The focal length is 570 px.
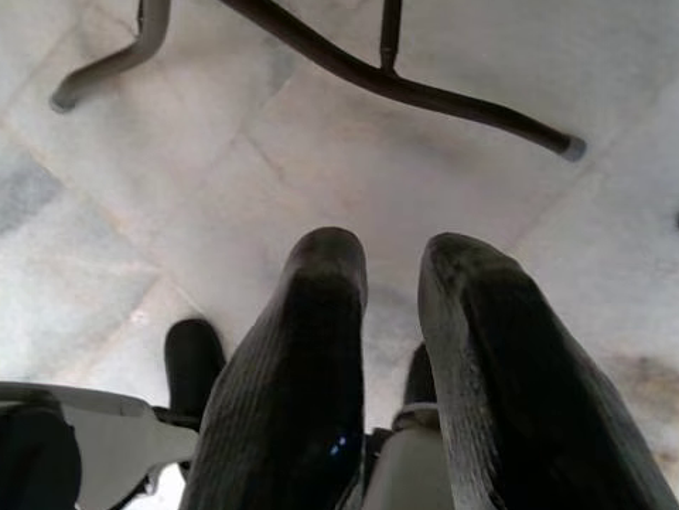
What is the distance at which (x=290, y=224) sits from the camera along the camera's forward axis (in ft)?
2.21

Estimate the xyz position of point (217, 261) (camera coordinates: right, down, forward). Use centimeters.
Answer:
(-14.6, 0.7, 68.5)

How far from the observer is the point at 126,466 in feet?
1.40

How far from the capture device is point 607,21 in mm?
645

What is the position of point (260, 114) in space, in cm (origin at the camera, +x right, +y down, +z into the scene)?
(-9.5, -17.1, 69.4)

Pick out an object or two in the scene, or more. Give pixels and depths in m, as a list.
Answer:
- black metal legs (347, 61): 0.487 m

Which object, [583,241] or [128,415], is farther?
[583,241]

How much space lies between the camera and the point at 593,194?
0.63 m

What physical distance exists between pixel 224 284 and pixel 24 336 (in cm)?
26.7

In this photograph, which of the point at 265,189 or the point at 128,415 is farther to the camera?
the point at 265,189

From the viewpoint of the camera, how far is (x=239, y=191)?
2.259ft

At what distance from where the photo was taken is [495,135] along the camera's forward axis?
65.0cm

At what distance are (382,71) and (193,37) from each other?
31.6 cm

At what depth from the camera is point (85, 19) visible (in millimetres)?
745

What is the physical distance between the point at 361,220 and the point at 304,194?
2.92 inches

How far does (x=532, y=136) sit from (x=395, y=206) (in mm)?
167

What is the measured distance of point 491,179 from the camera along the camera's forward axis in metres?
0.65
